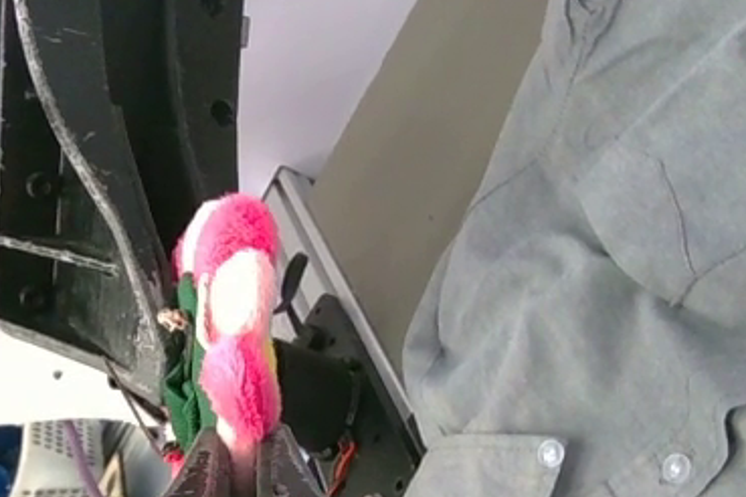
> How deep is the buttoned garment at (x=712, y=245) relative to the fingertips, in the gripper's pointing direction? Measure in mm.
~136 mm
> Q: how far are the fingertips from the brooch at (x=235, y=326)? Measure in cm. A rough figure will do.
~3 cm
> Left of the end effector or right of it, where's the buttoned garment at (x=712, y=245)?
right
